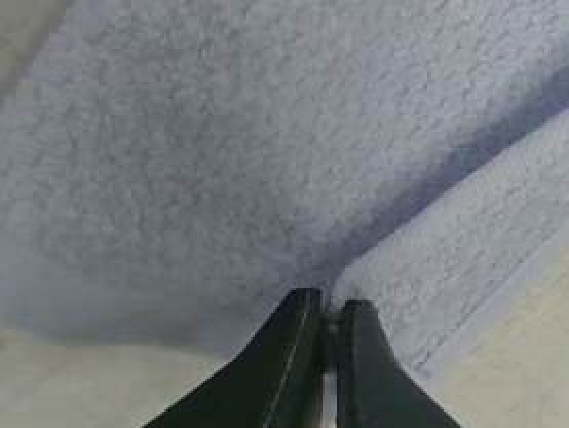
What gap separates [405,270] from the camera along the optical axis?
16.5cm

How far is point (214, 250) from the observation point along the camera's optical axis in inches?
6.00

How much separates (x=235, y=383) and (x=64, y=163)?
0.06 meters

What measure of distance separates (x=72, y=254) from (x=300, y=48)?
0.176ft

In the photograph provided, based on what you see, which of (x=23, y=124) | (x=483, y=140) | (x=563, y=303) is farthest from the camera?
(x=563, y=303)

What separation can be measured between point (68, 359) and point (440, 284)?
76 mm

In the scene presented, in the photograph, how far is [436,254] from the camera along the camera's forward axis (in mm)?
165

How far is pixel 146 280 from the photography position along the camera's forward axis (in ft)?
0.50

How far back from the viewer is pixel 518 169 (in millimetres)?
159

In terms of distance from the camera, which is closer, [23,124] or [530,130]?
[23,124]

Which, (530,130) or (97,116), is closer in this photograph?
(97,116)

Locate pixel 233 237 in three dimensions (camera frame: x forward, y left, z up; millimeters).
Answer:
(152, 9, -4)

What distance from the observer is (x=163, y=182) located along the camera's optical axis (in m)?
0.14

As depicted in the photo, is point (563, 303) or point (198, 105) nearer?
point (198, 105)

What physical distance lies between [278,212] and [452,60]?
0.04 metres

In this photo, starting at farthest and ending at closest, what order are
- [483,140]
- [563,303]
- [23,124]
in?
[563,303]
[483,140]
[23,124]

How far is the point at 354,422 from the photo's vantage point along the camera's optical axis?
90 mm

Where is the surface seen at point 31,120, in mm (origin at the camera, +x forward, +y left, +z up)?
(132, 40, 15)

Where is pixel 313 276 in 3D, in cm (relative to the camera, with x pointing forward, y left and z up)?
(16.2, -0.6, -1.3)

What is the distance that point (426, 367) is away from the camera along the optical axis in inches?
7.21

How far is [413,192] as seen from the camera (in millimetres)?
157

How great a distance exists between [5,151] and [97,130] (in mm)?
15
